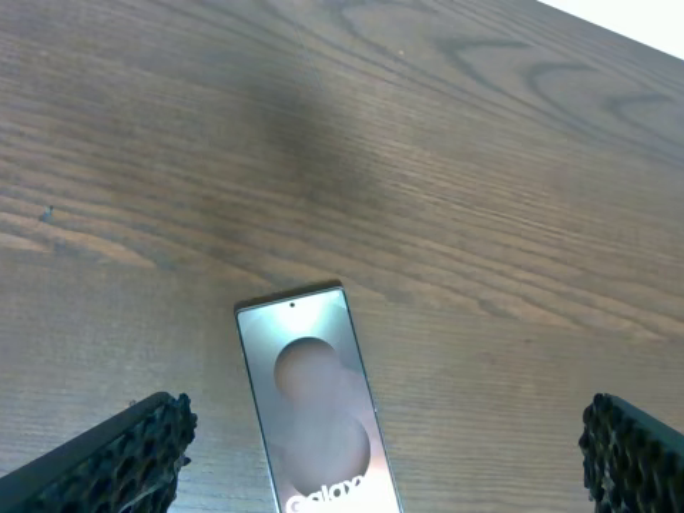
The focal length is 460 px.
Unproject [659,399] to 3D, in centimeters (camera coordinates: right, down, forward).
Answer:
(29.0, 13.1, 39.3)

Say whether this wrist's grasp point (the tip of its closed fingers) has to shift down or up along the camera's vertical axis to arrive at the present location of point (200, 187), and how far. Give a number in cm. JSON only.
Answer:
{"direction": "up", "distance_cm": 8.2}

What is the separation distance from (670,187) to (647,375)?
0.212m

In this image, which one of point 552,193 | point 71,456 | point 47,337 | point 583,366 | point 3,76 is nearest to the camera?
point 71,456

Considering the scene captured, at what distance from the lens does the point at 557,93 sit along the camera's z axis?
45.5cm

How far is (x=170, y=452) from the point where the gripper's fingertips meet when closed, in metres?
0.043

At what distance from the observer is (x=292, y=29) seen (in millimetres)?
389

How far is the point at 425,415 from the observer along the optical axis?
1.101 ft

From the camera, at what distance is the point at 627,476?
7.7 cm

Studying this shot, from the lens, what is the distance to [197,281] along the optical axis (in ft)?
1.050

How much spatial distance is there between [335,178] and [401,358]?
147mm

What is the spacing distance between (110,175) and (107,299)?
0.273ft

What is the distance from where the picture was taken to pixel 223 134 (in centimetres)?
35.0

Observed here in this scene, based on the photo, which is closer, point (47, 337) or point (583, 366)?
point (47, 337)

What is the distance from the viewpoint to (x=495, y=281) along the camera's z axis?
0.379 meters

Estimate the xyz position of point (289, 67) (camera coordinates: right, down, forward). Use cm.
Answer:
(-4.1, -15.2, 37.9)

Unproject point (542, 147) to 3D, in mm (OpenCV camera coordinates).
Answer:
(194, -106, 430)

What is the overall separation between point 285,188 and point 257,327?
0.347 feet

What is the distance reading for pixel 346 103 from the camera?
0.385 metres

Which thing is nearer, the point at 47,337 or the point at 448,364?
the point at 47,337

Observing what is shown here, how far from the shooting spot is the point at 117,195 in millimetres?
321

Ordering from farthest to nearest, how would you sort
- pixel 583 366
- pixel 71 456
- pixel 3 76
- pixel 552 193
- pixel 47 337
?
pixel 552 193 > pixel 583 366 > pixel 3 76 > pixel 47 337 > pixel 71 456

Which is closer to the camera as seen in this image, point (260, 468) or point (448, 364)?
point (260, 468)

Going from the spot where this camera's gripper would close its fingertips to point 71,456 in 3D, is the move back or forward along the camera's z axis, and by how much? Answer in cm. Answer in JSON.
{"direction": "back", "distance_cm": 2.5}

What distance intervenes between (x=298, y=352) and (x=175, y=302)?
0.282 feet

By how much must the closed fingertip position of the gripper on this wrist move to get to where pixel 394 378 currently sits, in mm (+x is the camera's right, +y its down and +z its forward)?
(30, 55, 242)

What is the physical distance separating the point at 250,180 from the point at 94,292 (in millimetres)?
125
